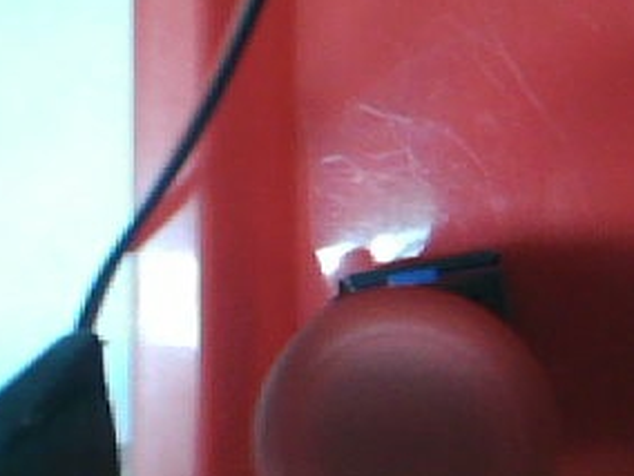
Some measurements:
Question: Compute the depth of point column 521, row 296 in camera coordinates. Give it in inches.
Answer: 8.2in

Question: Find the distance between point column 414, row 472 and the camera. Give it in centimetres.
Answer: 13.5cm

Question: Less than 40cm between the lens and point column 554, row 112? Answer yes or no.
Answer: Yes

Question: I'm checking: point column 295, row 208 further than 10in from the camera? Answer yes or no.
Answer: No

